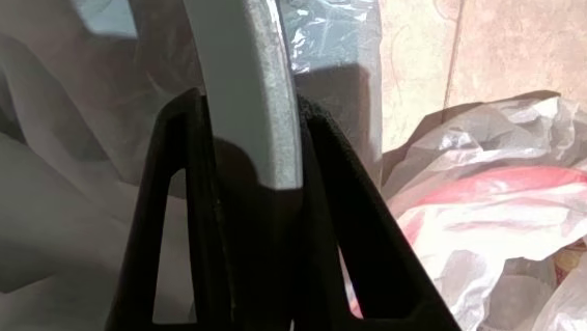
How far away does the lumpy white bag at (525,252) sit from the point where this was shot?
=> approx. 45.7 cm
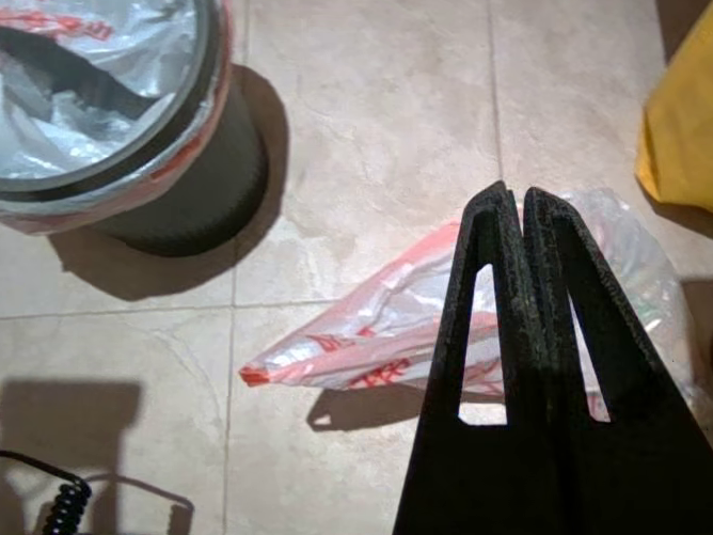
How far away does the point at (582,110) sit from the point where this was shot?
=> approx. 78.3 cm
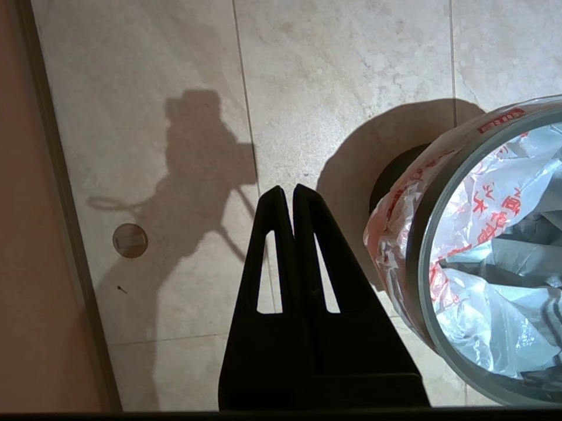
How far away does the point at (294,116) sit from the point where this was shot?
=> approx. 60.6 cm
